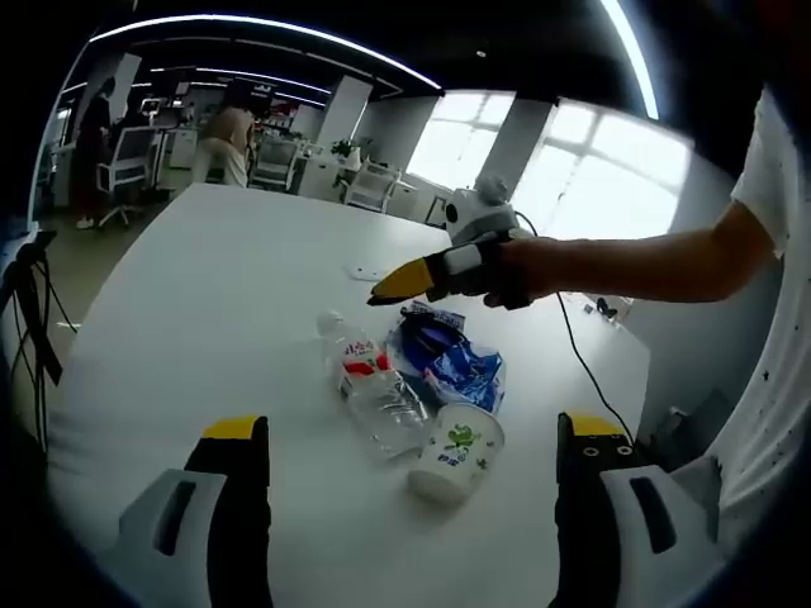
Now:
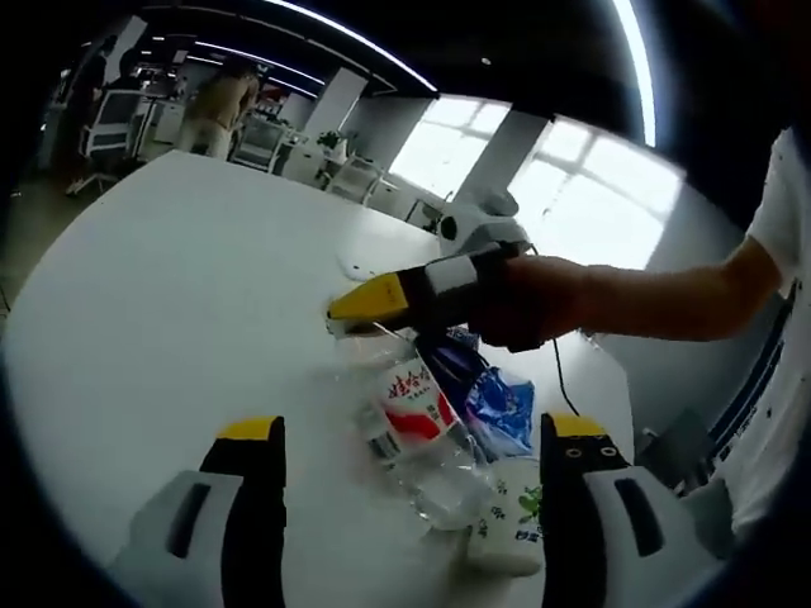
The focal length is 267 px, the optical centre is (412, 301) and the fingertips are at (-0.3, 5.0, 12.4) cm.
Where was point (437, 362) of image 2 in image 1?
[418, 339]
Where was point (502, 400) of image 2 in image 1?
[467, 367]
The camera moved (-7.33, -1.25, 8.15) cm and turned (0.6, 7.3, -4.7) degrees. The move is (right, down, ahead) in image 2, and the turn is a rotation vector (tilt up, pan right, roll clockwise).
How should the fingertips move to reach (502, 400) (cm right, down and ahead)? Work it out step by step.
In image 1: (467, 367)
Lens distortion: too large to triangulate
Depth ≈ 25.4 cm
Right of the camera ≈ 9.4 cm
Down from the camera ≈ 10.4 cm
Offset = (right, down, depth) − fingertips = (9.4, 10.4, 25.4) − (-0.3, 5.0, 12.4) = (9.7, 5.4, 13.0) cm
Between the fingers? no
